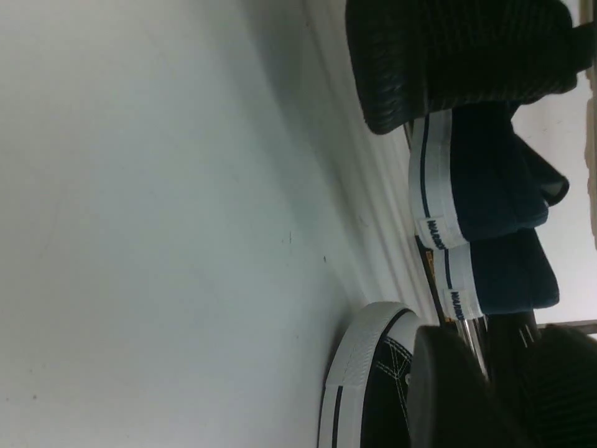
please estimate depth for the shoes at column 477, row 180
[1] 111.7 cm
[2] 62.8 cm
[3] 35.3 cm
[3] 35.3 cm

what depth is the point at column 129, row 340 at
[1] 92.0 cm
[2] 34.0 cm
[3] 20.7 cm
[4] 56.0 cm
[3] 20.7 cm

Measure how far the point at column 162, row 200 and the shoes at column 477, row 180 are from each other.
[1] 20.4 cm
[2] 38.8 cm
[1] 20.4 cm

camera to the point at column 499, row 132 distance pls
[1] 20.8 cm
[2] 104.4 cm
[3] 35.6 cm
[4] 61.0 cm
[3] 35.6 cm

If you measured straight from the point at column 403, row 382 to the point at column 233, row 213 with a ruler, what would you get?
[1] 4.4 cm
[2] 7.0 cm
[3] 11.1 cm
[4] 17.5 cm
[4] 17.5 cm

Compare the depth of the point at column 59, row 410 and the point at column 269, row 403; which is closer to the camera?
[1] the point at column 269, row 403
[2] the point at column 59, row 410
[2] the point at column 59, row 410

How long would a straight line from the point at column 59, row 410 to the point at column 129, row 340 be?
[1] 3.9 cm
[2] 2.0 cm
[1] 3.9 cm

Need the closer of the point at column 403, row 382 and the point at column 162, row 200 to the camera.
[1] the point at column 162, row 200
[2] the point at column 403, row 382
[1] the point at column 162, row 200

